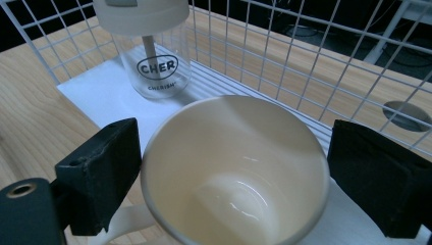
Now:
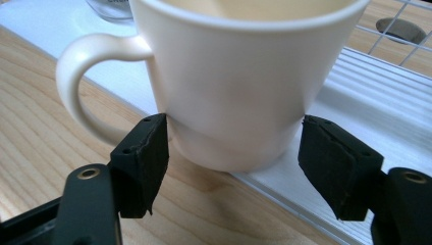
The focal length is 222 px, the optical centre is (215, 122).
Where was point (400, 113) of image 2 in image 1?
hidden
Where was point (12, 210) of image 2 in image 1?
out of view
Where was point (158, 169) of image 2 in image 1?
on the gripper
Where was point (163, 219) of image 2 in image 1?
out of view
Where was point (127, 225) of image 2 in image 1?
out of view
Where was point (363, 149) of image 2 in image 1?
on the gripper
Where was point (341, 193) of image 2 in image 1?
on the gripper
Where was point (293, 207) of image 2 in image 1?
out of view
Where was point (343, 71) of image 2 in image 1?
hidden
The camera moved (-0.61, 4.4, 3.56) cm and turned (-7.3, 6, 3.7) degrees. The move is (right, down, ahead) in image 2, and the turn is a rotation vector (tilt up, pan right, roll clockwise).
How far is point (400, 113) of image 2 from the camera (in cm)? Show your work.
Same point in image 1: hidden, so can't triangulate
Depth by eye ≈ 15.4 cm
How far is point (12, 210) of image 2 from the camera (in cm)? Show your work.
Same point in image 1: out of view, so can't triangulate
Depth by eye ≈ 12.9 cm
